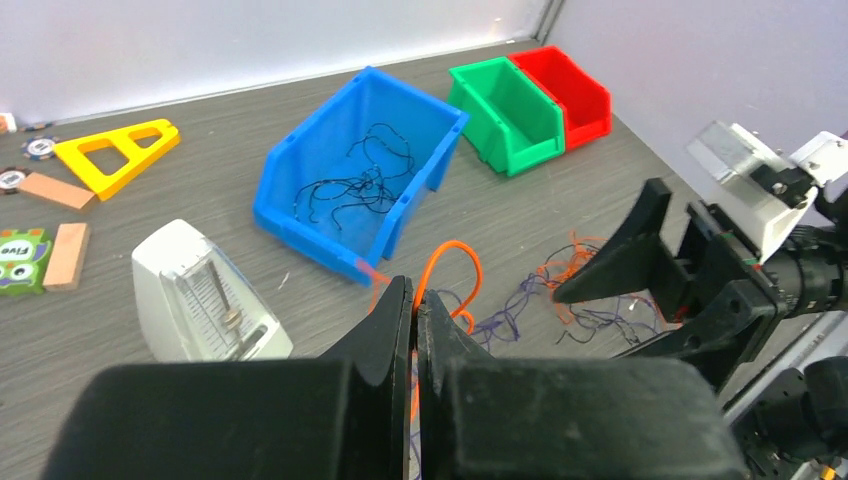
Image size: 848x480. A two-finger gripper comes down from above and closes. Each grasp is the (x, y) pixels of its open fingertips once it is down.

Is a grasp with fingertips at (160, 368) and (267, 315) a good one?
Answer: No

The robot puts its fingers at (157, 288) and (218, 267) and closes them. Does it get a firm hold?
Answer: No

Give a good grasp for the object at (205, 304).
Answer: [[117, 298], [248, 262]]

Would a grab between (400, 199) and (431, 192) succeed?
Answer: No

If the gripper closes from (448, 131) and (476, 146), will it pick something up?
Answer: No

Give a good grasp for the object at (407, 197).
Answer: [[401, 184], [433, 202]]

